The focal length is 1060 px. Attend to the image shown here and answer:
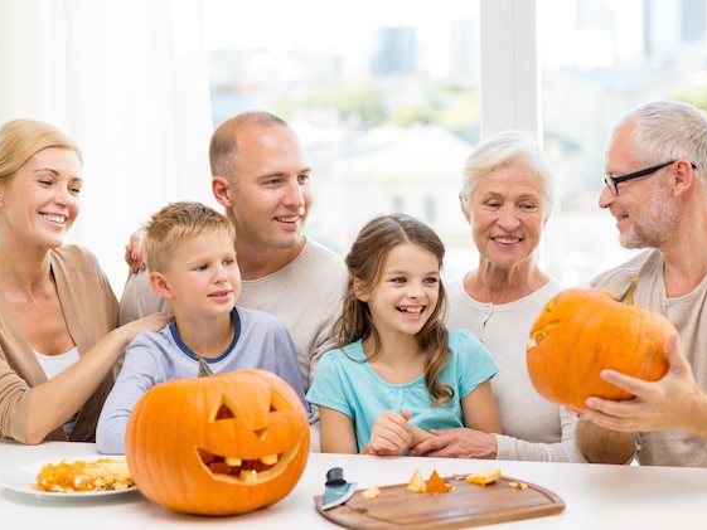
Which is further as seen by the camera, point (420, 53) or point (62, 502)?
point (420, 53)

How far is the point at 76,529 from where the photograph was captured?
1.66 metres

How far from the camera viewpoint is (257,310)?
8.77ft

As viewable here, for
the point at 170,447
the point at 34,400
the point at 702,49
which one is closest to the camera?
the point at 170,447

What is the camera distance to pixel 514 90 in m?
3.12

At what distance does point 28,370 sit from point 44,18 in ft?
4.85

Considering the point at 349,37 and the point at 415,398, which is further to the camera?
the point at 349,37

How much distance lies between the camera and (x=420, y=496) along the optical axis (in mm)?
1715

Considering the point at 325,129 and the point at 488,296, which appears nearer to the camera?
the point at 488,296

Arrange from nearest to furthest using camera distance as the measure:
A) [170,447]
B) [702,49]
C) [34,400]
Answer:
[170,447]
[34,400]
[702,49]

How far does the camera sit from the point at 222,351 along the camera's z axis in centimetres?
238

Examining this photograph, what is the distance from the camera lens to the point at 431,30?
332cm

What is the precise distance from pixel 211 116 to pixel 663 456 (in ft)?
5.76

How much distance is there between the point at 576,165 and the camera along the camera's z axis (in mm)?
3229

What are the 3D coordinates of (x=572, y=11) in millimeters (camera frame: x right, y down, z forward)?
(662, -765, 3190)

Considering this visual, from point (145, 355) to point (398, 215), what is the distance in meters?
0.66

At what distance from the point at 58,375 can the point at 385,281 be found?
75 centimetres

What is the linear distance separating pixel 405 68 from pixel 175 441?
1.99 m

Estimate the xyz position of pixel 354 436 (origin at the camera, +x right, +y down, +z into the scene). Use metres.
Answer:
(0.00, 0.38, 2.33)

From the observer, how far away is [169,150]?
11.0 feet

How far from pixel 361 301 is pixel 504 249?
0.36 metres

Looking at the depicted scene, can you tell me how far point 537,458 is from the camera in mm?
2281

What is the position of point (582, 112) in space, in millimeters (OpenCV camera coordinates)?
(693, -461, 3192)
